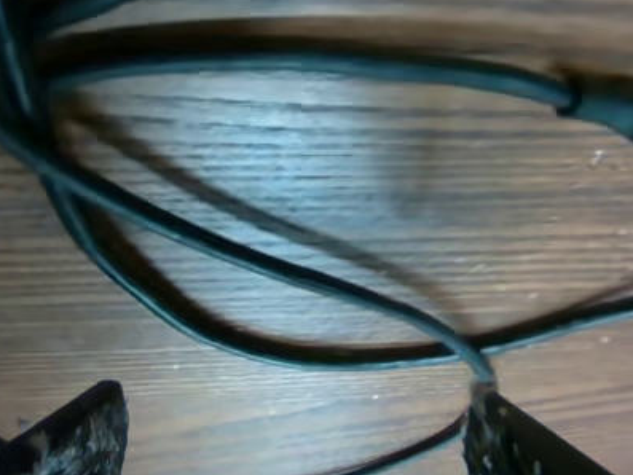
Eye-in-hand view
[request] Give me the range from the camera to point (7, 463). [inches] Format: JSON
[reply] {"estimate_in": 2.4}
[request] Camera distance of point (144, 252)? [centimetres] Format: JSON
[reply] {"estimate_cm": 10.3}
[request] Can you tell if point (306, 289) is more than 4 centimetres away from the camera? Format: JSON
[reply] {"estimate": true}
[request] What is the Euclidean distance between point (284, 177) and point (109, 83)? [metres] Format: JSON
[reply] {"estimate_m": 0.032}
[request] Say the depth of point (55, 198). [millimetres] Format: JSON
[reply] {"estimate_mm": 83}
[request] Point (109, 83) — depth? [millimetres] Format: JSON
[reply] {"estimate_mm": 75}
